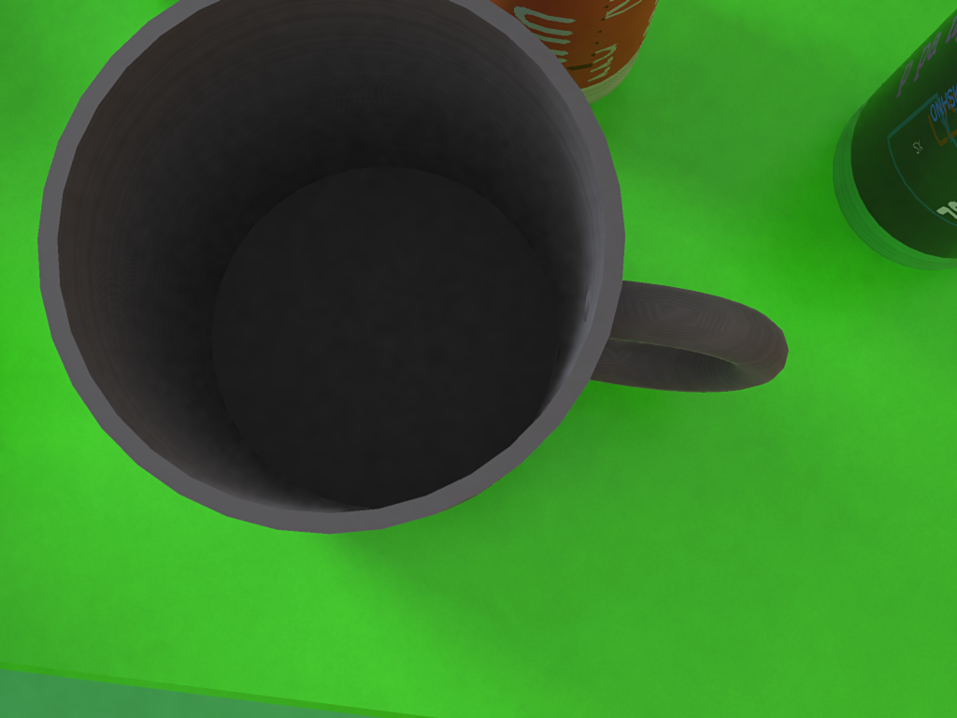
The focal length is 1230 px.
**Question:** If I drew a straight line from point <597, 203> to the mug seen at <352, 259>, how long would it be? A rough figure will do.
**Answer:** 12 cm

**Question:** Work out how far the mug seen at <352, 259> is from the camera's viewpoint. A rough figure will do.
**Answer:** 30 cm

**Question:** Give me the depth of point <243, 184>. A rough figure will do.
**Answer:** 27 cm

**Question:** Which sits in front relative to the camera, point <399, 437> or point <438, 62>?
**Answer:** point <438, 62>

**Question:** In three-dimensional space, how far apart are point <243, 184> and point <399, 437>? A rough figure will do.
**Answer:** 7 cm

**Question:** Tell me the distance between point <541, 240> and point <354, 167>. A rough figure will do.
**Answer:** 5 cm

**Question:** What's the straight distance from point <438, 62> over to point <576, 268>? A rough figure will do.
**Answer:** 5 cm

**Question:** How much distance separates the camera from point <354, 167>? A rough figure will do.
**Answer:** 30 cm

